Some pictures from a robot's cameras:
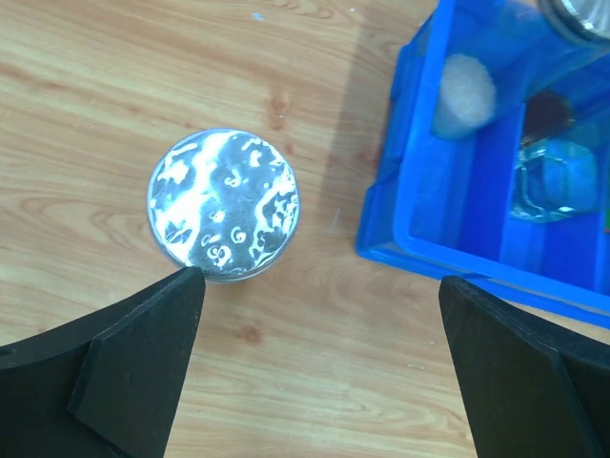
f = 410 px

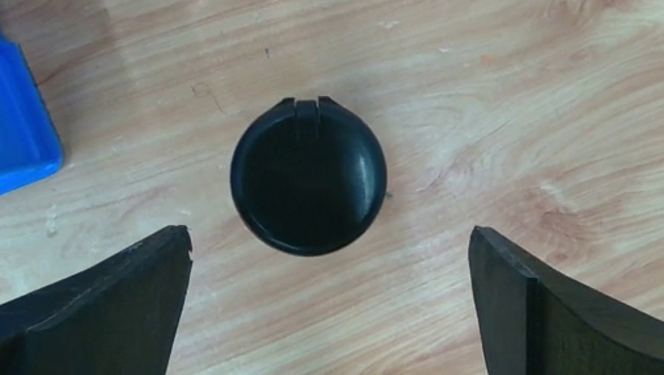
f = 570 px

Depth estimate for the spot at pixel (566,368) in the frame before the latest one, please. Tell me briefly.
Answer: I'd say 7.1 centimetres.
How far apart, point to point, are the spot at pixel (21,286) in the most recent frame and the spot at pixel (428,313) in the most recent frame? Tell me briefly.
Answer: Roughly 18.2 centimetres.
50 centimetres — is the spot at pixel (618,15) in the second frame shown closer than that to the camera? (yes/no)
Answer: yes
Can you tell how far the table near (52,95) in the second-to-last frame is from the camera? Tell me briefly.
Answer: The camera is 28.8 centimetres from the table near (52,95) in the second-to-last frame.
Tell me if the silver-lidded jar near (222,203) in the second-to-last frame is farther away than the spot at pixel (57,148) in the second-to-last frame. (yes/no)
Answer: no
